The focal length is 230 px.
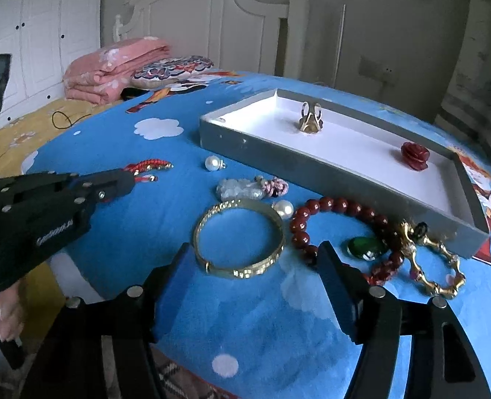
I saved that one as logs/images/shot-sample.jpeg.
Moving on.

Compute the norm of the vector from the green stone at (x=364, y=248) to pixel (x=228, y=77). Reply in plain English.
I'd say 50.1 centimeters.
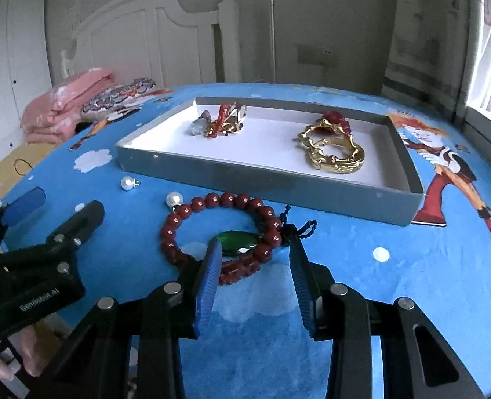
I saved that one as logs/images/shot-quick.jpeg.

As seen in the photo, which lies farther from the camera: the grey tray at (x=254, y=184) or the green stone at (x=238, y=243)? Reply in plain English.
the grey tray
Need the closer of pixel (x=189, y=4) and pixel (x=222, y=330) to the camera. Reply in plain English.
Pretty sure it's pixel (x=222, y=330).
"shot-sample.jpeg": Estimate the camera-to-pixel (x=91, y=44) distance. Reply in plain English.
That's 138.3 centimeters.
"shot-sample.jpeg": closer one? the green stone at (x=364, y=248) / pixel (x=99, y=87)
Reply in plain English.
Should be the green stone at (x=364, y=248).
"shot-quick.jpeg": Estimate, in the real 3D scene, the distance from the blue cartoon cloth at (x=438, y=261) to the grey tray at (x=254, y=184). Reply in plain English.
Around 15.6 centimeters.
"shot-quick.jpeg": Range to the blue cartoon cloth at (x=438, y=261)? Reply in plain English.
I'd say 11.6 centimeters.
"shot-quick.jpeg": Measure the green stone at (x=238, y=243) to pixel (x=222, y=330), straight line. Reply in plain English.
It's about 5.7 centimeters.
